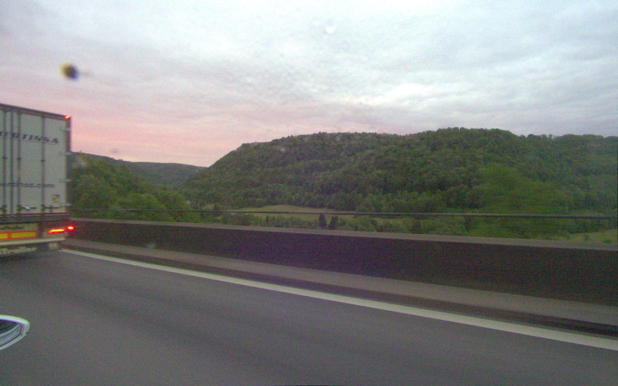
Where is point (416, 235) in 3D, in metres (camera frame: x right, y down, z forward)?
(1.91, 0.62, 5.65)

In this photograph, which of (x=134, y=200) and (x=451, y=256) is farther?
(x=134, y=200)

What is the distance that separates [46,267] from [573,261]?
10.6 m

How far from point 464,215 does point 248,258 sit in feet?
15.0

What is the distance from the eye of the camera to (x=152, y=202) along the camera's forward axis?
142 ft

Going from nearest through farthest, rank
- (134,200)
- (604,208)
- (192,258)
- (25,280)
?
(25,280), (192,258), (604,208), (134,200)

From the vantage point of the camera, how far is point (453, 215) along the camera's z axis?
16.7 feet

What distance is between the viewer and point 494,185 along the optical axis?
1254 inches

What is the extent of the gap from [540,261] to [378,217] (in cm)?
247

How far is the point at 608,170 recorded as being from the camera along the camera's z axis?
2227 centimetres

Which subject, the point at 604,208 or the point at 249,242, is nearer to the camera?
the point at 249,242

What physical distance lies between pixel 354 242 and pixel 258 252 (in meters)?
2.37

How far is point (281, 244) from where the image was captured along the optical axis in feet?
22.1

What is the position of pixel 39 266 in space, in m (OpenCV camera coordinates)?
(-6.65, 1.60, 7.79)

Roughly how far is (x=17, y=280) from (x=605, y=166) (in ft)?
101

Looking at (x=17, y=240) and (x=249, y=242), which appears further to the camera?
(x=17, y=240)

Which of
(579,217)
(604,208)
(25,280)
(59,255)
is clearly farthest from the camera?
(604,208)

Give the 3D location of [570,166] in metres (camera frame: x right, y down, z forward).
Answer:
(18.71, -2.23, 22.62)

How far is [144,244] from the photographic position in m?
9.54

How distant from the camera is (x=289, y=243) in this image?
6.61m

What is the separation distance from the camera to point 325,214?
634 centimetres

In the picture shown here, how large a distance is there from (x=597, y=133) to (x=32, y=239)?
101 feet

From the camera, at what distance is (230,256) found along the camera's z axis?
7590 millimetres
